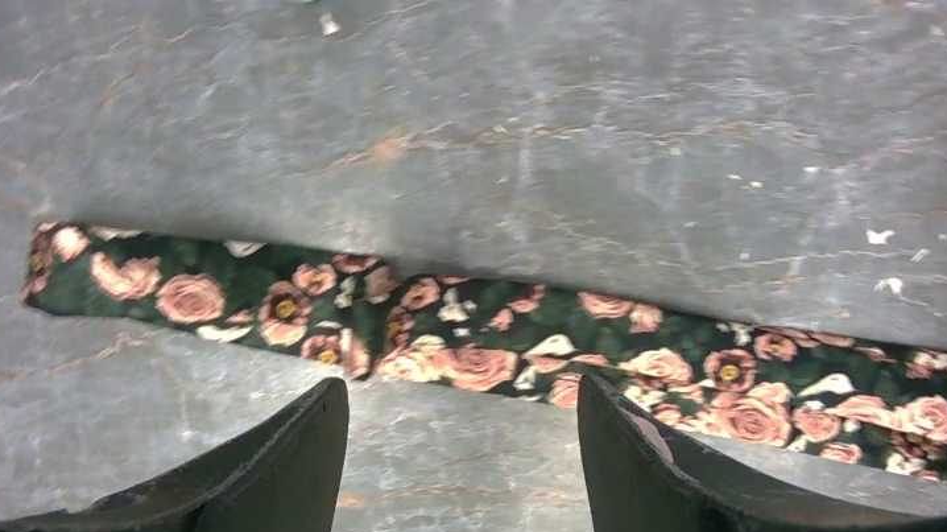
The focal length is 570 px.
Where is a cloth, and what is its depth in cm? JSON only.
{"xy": [884, 405], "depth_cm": 26.3}
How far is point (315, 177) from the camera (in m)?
0.254
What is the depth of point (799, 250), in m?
0.264
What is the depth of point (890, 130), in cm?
25.6
